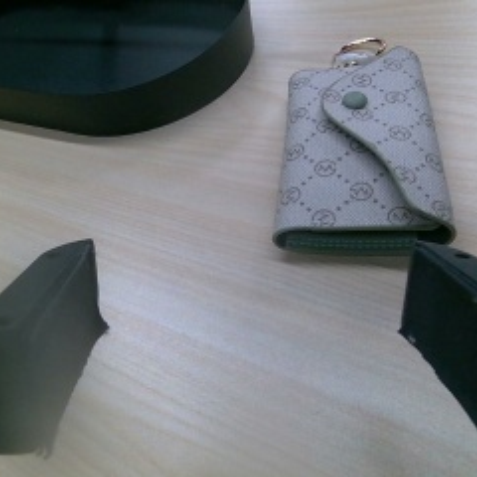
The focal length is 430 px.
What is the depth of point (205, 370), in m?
0.158
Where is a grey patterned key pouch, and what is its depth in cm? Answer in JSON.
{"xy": [362, 203], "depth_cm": 16.2}
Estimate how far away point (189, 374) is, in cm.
15.8
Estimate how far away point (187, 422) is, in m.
0.149
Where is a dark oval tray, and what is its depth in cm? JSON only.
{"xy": [96, 68], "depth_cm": 29.7}
